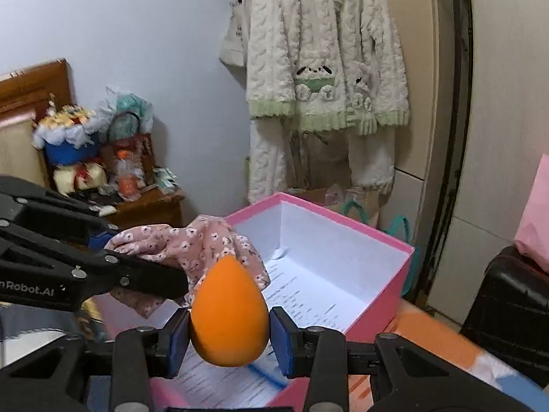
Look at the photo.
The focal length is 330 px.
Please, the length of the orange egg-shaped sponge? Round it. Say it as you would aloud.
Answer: Five centimetres.
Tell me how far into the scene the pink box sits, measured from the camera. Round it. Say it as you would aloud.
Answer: Forty-three centimetres.
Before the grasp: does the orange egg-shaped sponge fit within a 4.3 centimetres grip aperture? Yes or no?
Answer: Yes.
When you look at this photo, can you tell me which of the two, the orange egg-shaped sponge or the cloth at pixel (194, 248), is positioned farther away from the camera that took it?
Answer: The cloth.
